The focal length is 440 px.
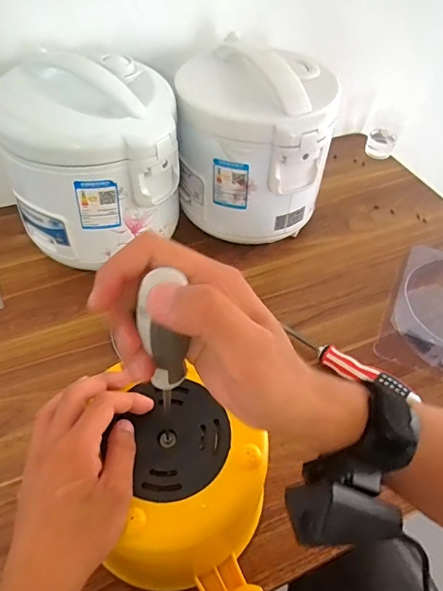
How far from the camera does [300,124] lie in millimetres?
488

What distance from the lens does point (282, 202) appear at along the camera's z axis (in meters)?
0.57

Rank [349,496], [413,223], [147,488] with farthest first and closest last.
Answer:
[413,223]
[147,488]
[349,496]

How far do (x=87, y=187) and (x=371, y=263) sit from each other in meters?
0.41

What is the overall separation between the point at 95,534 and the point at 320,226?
0.54 metres

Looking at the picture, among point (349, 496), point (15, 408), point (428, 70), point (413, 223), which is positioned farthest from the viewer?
point (428, 70)

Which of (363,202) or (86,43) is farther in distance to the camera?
(363,202)

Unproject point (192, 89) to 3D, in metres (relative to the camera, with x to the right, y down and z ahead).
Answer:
(-0.035, -0.253, 0.545)

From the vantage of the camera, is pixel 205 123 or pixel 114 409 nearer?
pixel 114 409

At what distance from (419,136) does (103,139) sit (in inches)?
41.62

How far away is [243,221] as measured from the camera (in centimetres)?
58.7

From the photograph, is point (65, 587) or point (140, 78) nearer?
point (65, 587)

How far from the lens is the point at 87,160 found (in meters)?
0.46

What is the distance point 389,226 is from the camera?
2.280 feet

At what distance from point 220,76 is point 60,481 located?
0.50 metres

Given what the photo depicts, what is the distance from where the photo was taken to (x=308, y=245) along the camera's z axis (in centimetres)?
65.6

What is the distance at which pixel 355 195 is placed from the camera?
28.88 inches

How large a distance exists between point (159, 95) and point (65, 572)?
45.4cm

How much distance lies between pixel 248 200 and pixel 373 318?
0.711 feet

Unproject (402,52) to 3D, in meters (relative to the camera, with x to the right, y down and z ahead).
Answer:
(0.432, -0.582, 1.059)

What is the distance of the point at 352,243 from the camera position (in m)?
0.67

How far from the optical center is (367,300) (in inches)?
23.43

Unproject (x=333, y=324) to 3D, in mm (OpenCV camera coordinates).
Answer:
(141, 36, 556)
